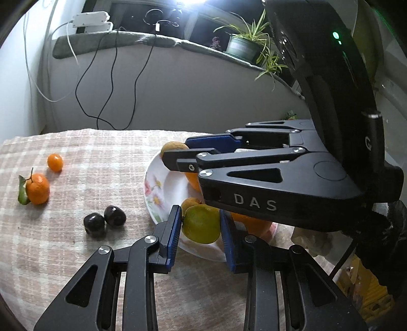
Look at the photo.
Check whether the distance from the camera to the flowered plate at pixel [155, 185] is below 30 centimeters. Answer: Yes.
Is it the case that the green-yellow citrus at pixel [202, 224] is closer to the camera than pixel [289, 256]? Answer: No.
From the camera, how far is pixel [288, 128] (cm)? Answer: 11.3 centimeters.
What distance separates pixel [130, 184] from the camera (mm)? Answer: 190 millimeters.
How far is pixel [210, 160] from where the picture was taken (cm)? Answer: 8.8 centimeters.
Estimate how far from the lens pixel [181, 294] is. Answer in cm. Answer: 11.3 centimeters.
